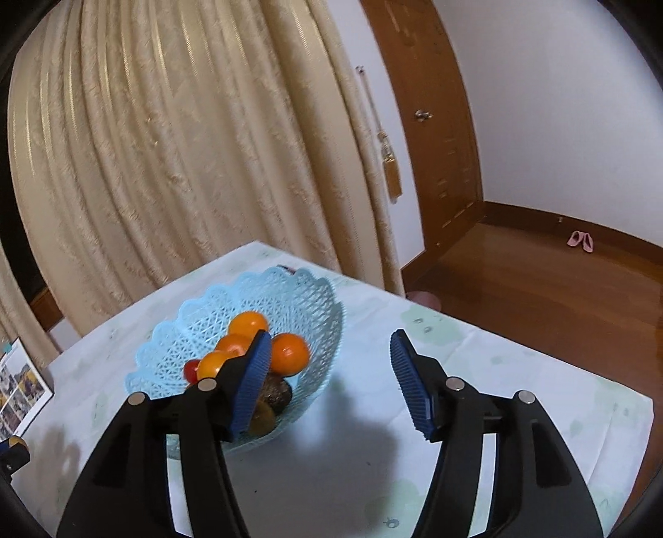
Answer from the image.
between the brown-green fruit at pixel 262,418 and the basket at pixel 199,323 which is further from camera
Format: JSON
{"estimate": "basket"}
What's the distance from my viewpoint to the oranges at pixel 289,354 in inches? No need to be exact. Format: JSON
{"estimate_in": 7}
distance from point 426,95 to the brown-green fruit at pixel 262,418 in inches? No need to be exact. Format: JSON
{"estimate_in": 68}
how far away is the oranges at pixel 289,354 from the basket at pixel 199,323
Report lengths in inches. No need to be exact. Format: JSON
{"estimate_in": 5}
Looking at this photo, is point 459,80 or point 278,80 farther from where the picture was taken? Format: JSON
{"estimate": "point 459,80"}
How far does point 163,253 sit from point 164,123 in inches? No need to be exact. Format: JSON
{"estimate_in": 15}
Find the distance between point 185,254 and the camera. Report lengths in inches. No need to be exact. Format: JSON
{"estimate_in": 27}
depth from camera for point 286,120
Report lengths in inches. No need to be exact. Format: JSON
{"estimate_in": 27}
